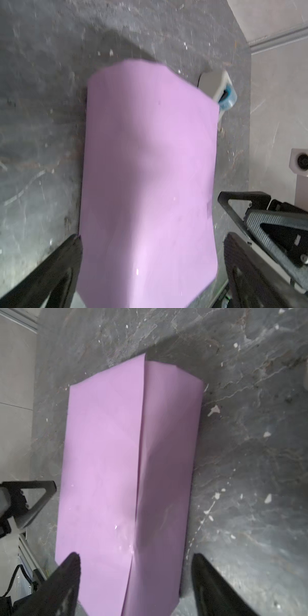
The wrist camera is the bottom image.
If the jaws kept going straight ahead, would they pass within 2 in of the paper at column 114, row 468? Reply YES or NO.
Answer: YES
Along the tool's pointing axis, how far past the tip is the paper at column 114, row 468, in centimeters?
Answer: The paper at column 114, row 468: 5.8 cm.
